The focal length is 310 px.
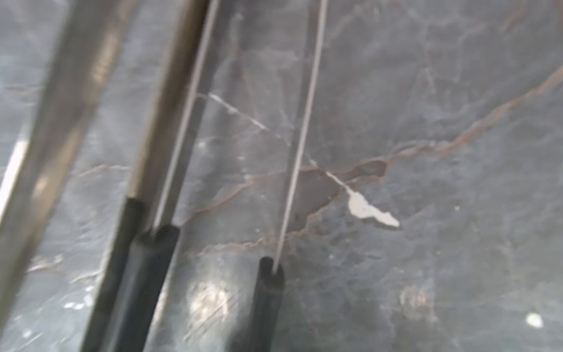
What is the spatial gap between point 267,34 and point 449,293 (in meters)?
0.082

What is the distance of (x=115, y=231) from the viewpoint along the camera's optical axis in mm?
93

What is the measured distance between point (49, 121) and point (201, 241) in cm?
5.3

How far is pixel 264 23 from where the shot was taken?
0.084 meters

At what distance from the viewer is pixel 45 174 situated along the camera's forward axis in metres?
0.094

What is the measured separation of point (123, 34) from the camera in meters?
0.087

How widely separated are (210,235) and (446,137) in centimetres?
6.9

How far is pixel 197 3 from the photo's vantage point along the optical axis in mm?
84

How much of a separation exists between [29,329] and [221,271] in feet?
0.227

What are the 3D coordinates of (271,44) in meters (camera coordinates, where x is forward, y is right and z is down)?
(0.084, -0.002, -0.031)

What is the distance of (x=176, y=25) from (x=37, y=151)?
5.4 centimetres

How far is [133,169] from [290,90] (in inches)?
1.92

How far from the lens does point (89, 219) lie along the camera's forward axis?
9.3 cm

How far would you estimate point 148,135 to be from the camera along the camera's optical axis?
89 millimetres

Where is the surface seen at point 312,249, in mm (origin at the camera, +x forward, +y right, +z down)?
(89, 9, 20)

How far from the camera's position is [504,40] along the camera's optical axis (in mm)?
80

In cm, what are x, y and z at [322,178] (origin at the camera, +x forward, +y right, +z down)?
(8.6, 1.1, 0.1)

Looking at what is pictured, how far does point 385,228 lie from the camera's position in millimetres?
86
